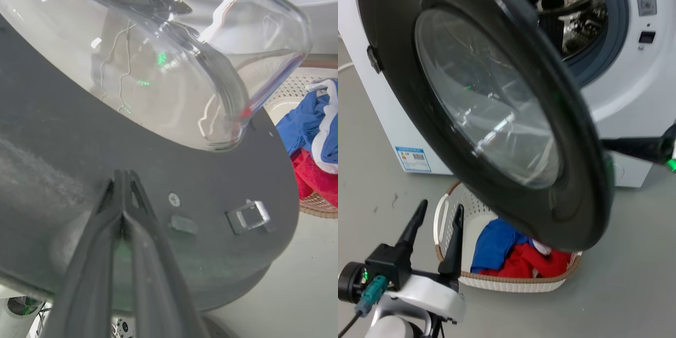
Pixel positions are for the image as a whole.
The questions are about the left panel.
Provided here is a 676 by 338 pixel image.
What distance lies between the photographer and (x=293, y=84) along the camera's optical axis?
0.552 meters

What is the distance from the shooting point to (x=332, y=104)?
1.460 ft

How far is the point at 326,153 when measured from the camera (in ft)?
1.439

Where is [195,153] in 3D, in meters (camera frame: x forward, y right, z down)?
(0.198, 0.019, -0.012)

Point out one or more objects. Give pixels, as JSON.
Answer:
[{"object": "latch hook", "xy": [249, 216]}]

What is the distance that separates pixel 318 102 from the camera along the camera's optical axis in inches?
18.51

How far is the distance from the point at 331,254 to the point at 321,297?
88mm

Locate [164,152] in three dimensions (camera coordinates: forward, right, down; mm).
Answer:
(175, -4, -12)

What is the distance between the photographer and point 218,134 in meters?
0.220

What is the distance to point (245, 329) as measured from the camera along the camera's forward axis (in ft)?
2.055

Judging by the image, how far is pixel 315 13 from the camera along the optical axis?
41.1 cm

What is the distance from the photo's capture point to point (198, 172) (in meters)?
0.185

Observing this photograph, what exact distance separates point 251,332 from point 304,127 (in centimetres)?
48.1
